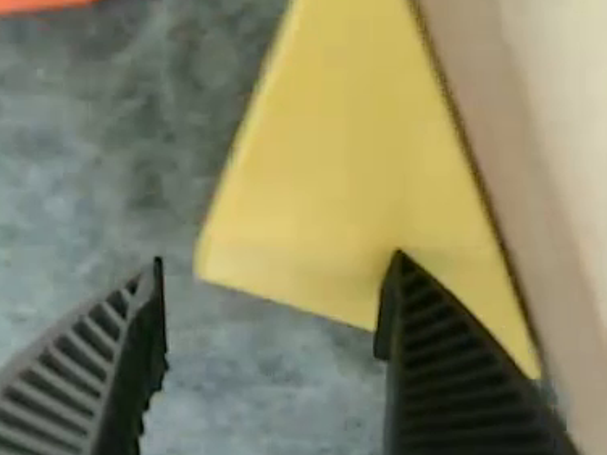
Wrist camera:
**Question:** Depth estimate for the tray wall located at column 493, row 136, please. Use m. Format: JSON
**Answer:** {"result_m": 0.109}

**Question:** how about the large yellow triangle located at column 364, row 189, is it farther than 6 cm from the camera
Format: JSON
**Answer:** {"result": true}

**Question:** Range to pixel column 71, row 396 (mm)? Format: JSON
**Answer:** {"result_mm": 89}

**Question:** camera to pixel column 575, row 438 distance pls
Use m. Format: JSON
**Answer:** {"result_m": 0.138}

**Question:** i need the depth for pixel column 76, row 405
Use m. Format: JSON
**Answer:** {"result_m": 0.089}

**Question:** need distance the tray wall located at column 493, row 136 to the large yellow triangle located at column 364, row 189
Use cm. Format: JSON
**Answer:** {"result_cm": 2.0}

